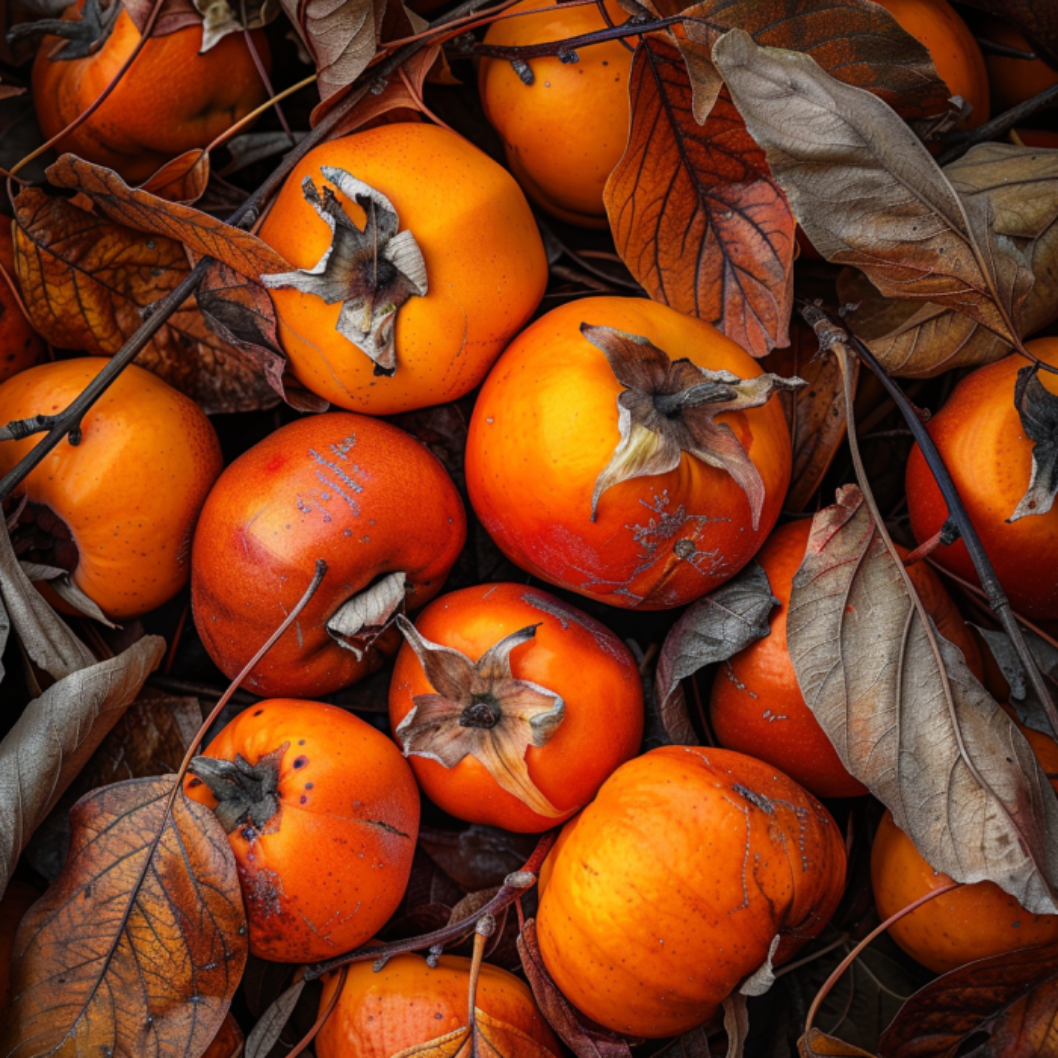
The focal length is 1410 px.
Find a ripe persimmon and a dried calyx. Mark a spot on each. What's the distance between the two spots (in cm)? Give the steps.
Ripe persimmon: pixel (615, 482), depth ≈ 30.6 cm
Dried calyx: pixel (677, 414), depth ≈ 31.7 cm
Offset across the image ≈ 2.1 cm
Depth offset = 31.7 − 30.6 = 1.1 cm
Straight-line distance = √(offset across the image² + depth offset²) = √(2.1² + 1.1²) = 2.4 cm
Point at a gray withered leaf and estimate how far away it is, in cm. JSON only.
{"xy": [871, 188], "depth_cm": 30.6}
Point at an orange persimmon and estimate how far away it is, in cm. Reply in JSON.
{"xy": [683, 886], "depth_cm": 31.2}
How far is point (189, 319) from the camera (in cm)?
36.4
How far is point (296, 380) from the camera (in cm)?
35.4
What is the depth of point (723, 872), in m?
0.31
